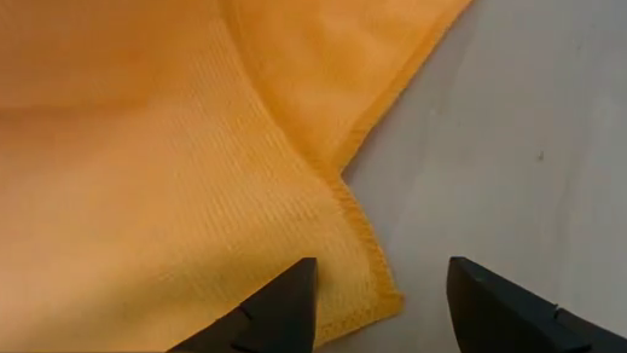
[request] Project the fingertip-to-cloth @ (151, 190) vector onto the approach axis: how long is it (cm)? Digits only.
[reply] 3.2
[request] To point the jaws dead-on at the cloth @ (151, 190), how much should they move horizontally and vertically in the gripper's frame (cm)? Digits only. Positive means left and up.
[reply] (7.7, 1.7)
